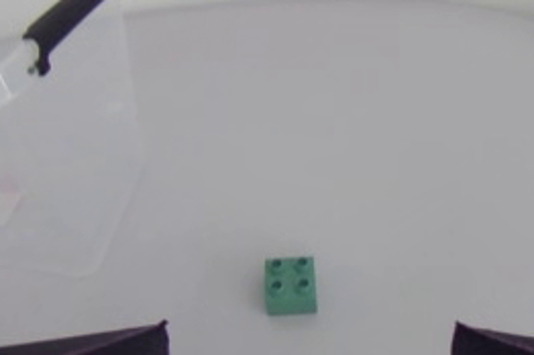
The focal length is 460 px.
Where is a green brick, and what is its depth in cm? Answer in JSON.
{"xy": [290, 272], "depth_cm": 28.8}
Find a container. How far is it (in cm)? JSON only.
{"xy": [37, 131], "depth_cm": 22.4}
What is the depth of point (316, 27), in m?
0.560
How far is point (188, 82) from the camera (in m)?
0.484
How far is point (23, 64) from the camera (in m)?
0.183
